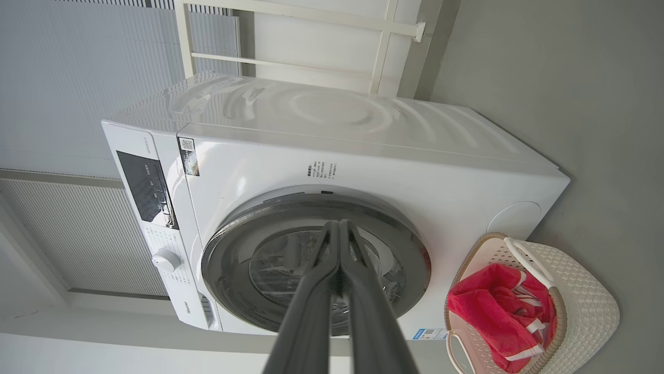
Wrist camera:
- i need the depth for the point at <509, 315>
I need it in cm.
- about 45.5 cm
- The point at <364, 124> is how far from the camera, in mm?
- about 555 mm
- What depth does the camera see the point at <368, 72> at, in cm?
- about 129.2 cm
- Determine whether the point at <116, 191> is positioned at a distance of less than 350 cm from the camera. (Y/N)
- Y
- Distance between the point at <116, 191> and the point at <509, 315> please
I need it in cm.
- about 186.8 cm
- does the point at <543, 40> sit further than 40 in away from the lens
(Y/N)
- N
